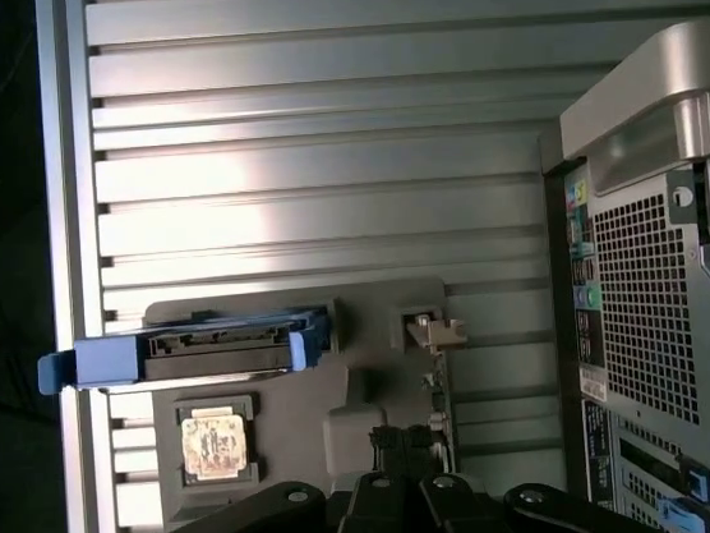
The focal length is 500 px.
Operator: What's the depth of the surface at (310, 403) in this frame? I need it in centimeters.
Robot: About 36.1 cm
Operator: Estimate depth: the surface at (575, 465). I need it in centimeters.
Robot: About 34.7 cm
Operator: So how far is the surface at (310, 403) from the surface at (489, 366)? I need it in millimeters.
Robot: About 134 mm
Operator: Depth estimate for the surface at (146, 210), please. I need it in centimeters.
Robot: About 37.7 cm
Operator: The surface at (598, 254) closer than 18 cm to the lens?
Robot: No
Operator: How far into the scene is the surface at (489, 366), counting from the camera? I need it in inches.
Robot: About 14.5 in
